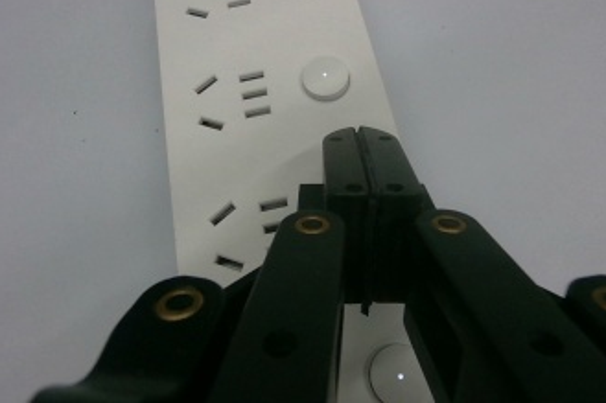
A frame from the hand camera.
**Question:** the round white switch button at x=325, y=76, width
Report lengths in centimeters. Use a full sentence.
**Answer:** A grasp on the round white switch button at x=325, y=76 requires a jaw opening of about 1.5 cm.

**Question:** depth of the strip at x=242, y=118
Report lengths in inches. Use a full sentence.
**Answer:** The distance between the lens and the strip at x=242, y=118 is 4.7 in.

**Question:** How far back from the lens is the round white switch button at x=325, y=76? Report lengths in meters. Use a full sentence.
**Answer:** In camera coordinates, the round white switch button at x=325, y=76 has a depth of 0.122 m.

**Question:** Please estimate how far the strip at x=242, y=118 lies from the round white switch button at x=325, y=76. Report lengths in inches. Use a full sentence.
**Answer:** The Euclidean distance from the strip at x=242, y=118 to the round white switch button at x=325, y=76 measures 1.1 in.

